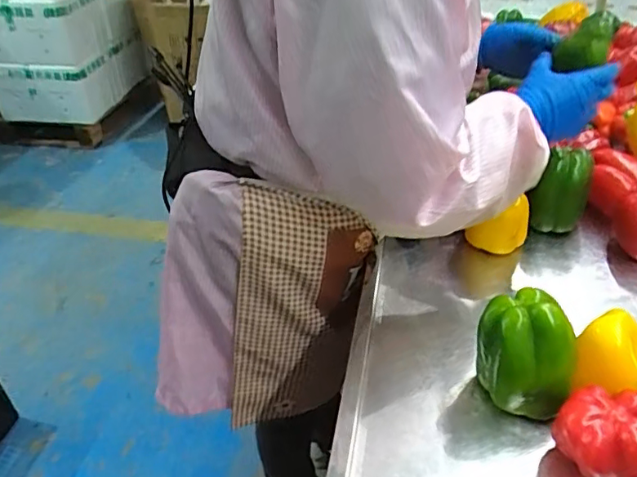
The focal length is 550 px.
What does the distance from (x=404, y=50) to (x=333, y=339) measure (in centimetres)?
49.3

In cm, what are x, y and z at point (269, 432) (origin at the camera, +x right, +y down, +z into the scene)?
(-11.3, 44.9, 128.1)

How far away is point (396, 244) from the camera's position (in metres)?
0.832

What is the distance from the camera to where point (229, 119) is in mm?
662

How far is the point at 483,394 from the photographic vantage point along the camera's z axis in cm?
62.1

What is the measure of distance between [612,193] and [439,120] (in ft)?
1.383

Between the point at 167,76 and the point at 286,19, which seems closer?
the point at 286,19

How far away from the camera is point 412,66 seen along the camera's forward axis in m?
0.514

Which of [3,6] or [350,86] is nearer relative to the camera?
[350,86]

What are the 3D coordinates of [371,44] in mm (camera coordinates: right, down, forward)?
(50, -186, 530)

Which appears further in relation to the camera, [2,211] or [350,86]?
[2,211]

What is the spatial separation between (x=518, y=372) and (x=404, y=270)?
32.2 cm

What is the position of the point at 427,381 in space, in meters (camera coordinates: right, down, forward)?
(0.122, 0.161, 0.621)

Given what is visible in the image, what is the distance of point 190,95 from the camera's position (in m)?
0.821

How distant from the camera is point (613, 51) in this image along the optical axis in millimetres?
1137

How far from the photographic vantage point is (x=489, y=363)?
581 mm

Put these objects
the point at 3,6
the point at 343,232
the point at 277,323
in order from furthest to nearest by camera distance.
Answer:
the point at 3,6 > the point at 277,323 > the point at 343,232

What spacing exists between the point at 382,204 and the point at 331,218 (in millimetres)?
69

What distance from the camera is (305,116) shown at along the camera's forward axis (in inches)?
24.09

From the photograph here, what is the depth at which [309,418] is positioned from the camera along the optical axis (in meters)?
1.273

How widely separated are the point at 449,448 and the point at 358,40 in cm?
41.3

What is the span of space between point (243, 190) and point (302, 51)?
206 millimetres

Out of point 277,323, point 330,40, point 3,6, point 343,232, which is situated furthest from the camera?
point 3,6
